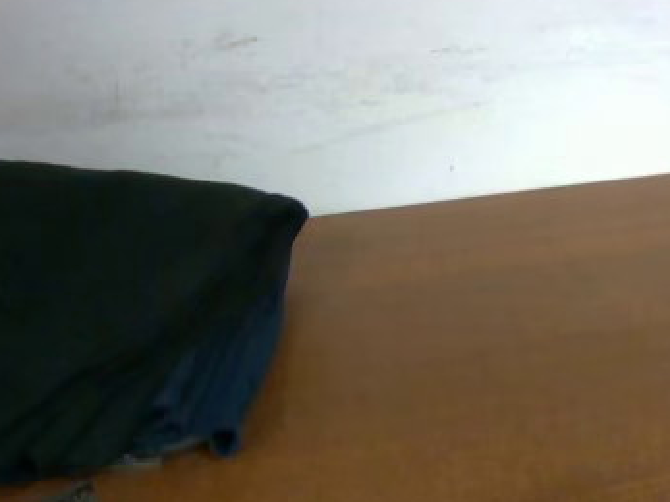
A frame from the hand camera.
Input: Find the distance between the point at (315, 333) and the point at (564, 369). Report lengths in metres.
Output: 0.175
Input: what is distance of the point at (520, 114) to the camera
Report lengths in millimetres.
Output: 599
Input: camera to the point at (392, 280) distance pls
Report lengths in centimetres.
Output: 50.4
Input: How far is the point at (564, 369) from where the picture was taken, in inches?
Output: 14.9
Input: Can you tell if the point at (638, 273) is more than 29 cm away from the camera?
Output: yes
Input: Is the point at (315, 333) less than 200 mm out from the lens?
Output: no
